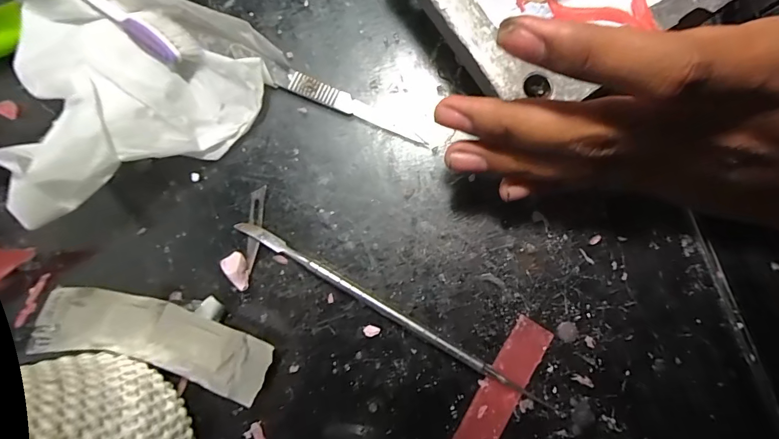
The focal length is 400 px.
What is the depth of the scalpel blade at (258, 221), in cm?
18.3
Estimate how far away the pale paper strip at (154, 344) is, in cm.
16.2
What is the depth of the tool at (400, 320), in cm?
17.6
